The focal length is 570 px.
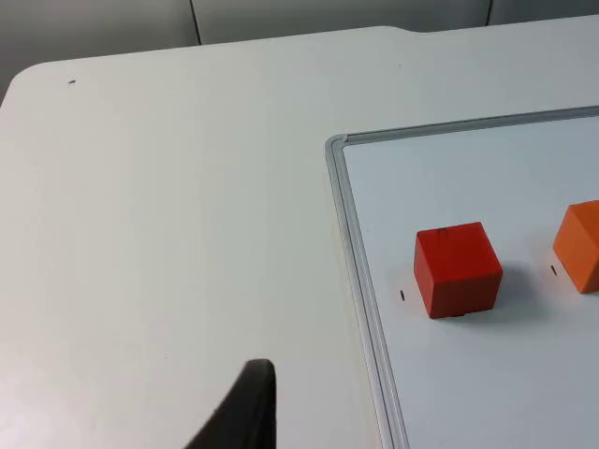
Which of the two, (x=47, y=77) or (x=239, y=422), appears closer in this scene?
(x=239, y=422)

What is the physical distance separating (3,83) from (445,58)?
1.996ft

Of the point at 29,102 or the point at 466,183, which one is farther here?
the point at 29,102

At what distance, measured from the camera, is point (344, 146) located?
595mm

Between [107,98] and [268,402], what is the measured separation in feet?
2.141

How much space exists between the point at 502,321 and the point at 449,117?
0.263 meters

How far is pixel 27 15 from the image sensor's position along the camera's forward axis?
29.65 inches

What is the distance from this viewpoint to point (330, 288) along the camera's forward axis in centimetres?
47.8

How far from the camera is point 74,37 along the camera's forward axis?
0.779 meters

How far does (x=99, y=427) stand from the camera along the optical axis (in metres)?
0.407

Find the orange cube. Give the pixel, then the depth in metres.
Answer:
(580, 245), 0.442 metres

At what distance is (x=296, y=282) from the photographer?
48.4 cm

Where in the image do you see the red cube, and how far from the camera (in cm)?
[458, 269], 41.0 cm

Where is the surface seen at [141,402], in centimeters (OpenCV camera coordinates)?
(-11.7, 12.2, 41.8)

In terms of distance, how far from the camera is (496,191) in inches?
21.10

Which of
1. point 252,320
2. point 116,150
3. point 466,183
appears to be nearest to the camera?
point 252,320

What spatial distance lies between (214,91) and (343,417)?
16.75 inches

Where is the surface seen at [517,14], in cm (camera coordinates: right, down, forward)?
(29.5, -30.4, 80.0)

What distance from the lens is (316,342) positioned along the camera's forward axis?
1.455 ft
